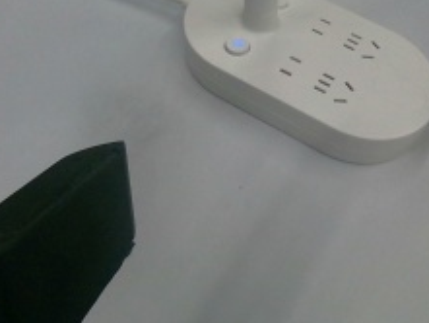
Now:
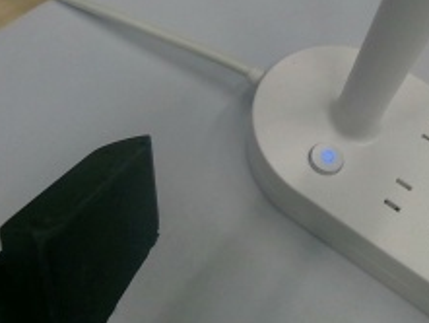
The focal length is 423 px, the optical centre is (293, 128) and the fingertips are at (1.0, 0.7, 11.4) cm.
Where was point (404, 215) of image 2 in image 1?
[295, 77]
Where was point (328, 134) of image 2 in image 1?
[239, 30]
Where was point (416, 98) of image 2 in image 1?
[308, 5]
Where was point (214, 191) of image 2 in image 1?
[160, 82]
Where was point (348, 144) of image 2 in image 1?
[254, 36]
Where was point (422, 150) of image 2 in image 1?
[311, 38]
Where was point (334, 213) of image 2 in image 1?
[242, 78]
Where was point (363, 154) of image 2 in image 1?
[266, 42]
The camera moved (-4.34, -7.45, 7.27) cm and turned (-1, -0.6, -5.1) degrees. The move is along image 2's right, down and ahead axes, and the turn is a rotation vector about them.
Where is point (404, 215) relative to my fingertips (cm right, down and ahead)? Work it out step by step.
Same point in image 1: (295, 77)
Lens distortion: small
Without the rotation = (295, 77) rotated by (1, 0.6, 5.1) degrees = (304, 70)
Parallax in y = 70 - 215 = -145 px
Pixels from centre = 70 - 128 = -58 px
Depth = (focal length * move down - pixels from centre * move ahead) / parallax = (423 * (-7.45) - (-58) * 7.27) / (-145) = (-3151.35 - (-421.66)) / (-145) = -2729.69 / (-145) = 18.8 cm
Right of the camera = (x - centre x) * depth / focal length = (404 - 293) * 18.8 / 423 = 4.9 cm
Down from the camera = (y - centre y) * depth / focal length = (215 - 128) * 18.8 / 423 = 3.9 cm
From the fingertips = (right, down, depth) - fingertips = (4.9, 3.9, 18.8) - (1.0, 0.7, 11.4) = (3.9, 3.2, 7.4) cm
Between the fingers? no
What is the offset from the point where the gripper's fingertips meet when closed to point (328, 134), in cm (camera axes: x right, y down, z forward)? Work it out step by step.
Same point in image 1: (239, 30)
Lens distortion: small
Without the rotation = (239, 30) rotated by (1, 0.6, 5.1) degrees = (253, 18)
Parallax in y = 18 - 134 = -116 px
Pixels from centre = 18 - 128 = -110 px
Depth = (focal length * move down - pixels from centre * move ahead) / parallax = (423 * (-7.45) - (-110) * 7.27) / (-116) = (-3151.35 - (-799.7)) / (-116) = -2351.65 / (-116) = 20.3 cm
Right of the camera = (x - centre x) * depth / focal length = (328 - 293) * 20.3 / 423 = 1.7 cm
Down from the camera = (y - centre y) * depth / focal length = (134 - 128) * 20.3 / 423 = 0.3 cm
From the fingertips = (right, down, depth) - fingertips = (1.7, 0.3, 20.3) - (1.0, 0.7, 11.4) = (0.7, -0.4, 8.9) cm
Between the fingers? no
